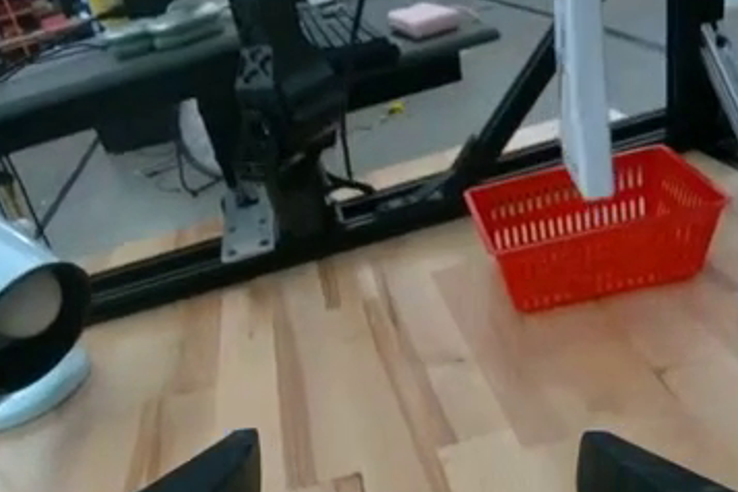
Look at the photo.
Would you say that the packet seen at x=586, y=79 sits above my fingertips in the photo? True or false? true
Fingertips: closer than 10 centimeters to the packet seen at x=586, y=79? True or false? false
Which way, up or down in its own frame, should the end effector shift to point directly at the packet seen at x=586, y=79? up
